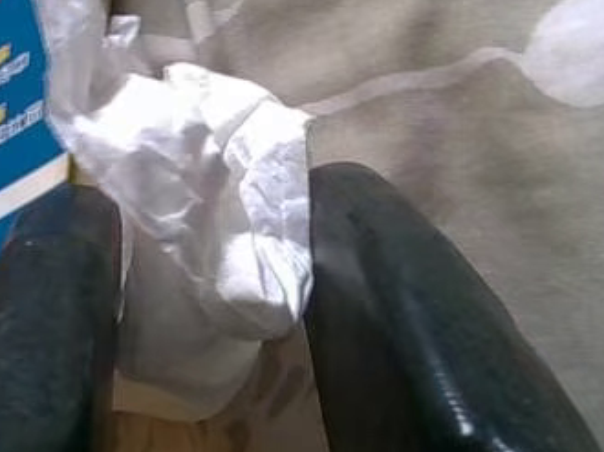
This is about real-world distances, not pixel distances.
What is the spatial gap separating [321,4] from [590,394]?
74mm

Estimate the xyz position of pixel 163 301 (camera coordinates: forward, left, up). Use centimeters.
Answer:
(8.9, 1.7, -0.9)

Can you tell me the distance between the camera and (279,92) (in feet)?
0.411

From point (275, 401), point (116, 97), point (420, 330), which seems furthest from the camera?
point (275, 401)

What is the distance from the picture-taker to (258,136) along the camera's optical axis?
0.096m

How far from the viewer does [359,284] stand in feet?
0.250

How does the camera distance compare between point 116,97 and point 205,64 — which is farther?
point 205,64

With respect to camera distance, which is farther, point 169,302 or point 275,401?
point 275,401

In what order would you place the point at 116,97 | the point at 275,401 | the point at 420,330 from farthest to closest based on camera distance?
the point at 275,401 > the point at 116,97 > the point at 420,330

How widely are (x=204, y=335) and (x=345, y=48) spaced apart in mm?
59

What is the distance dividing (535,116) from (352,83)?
29mm

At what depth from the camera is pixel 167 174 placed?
8.0 centimetres

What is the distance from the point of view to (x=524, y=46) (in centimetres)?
12.1

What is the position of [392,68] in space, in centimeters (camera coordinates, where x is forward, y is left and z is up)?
(12.4, -1.4, 2.6)

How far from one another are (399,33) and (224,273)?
0.062 m

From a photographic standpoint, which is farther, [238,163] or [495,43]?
[495,43]

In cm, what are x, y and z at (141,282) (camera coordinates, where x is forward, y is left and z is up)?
(9.0, 2.0, -0.7)

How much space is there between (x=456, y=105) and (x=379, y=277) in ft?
0.181

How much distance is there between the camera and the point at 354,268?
80 mm

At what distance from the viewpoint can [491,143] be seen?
0.388 ft

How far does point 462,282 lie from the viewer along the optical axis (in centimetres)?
7.4

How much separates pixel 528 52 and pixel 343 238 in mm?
54

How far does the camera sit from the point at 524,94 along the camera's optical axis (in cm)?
11.9
